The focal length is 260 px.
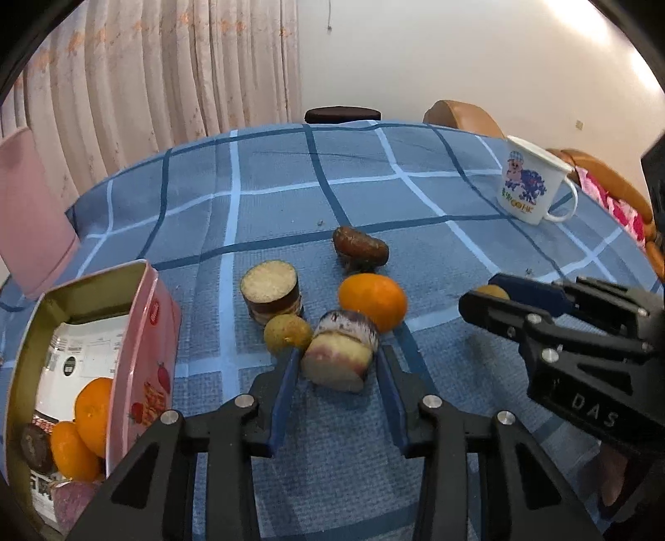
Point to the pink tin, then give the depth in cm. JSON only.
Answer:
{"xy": [144, 333], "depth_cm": 10.5}

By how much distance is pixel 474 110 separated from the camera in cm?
100.8

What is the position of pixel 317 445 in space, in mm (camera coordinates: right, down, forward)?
(-9, 76, 106)

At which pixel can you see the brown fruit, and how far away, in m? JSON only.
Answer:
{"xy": [360, 249], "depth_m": 0.168}

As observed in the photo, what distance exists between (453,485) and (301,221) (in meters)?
0.225

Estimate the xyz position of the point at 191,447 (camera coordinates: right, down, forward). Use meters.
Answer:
(-0.047, 0.052, 0.061)

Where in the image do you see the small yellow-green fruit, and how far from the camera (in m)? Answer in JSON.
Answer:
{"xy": [288, 333], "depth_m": 0.126}

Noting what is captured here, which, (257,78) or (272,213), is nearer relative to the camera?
(272,213)

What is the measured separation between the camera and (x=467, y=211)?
0.834 feet

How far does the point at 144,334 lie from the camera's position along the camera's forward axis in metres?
0.105

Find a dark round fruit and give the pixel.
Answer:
[35,447]

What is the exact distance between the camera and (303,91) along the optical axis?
190.6 cm

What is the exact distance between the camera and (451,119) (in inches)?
40.35

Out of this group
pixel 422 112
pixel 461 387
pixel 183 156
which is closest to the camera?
pixel 461 387

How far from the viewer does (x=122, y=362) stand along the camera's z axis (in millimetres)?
83

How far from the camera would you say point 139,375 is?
0.092 m

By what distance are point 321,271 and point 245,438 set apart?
0.137 meters

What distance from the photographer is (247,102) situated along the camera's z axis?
4.489ft

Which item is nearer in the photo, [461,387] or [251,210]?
[461,387]

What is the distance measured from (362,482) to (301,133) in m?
0.373

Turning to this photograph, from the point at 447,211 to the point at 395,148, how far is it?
5.48 inches
